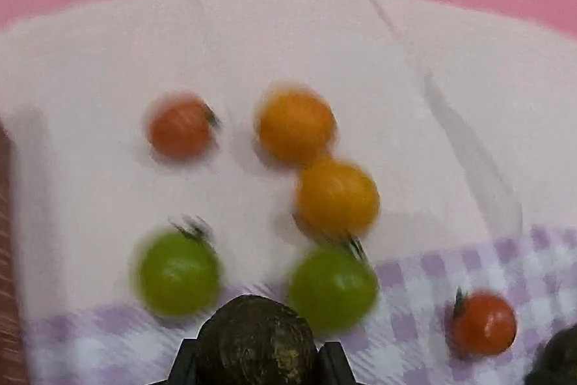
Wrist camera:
Which would a tape measure from the camera show a smaller reading for, the red tomato at pixel [179, 126] or the dark fruit at pixel [257, 371]?
Answer: The dark fruit
Which side of the image is free of the red tomato at pixel [179, 126], right or left?
Answer: Right
Suppose both were swapped for identical balls at the same spots. Which ball would appear tinier, the dark fruit at pixel [257, 371] or the red tomato at pixel [179, 126]?
Answer: The red tomato
